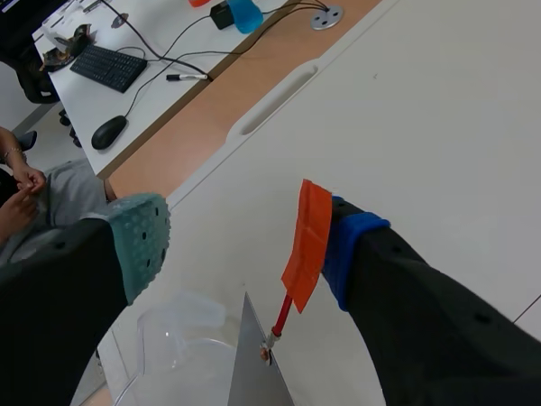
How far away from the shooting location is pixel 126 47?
107.2 cm

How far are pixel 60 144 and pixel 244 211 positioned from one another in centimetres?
256.7

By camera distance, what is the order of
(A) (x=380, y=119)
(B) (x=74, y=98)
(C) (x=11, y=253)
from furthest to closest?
(B) (x=74, y=98)
(C) (x=11, y=253)
(A) (x=380, y=119)

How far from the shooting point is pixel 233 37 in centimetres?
84.3

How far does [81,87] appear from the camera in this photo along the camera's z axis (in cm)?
107.8

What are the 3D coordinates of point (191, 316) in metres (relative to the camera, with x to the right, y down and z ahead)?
(-0.063, 0.091, 0.283)

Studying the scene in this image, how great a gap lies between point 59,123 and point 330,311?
2.91 meters

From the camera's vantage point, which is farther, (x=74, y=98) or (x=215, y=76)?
(x=74, y=98)

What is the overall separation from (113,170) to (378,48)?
682 millimetres

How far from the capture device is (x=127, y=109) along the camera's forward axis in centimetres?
89.0

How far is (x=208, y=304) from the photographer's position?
0.28 meters

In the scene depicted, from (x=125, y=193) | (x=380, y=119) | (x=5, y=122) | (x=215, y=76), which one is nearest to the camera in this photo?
(x=380, y=119)

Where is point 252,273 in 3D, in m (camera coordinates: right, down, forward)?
(-0.014, 0.056, 0.279)

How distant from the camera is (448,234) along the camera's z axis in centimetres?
23.4

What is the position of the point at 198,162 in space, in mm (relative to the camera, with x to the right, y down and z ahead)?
(-141, -79, 697)

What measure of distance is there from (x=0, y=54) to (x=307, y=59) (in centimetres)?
206.0

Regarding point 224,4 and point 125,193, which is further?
point 224,4

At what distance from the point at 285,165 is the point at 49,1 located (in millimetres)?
1075

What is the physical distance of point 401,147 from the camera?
0.910 feet

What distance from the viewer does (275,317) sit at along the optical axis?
255mm

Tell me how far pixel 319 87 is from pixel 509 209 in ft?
0.65

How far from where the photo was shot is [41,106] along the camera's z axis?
8.771ft

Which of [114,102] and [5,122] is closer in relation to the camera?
[114,102]
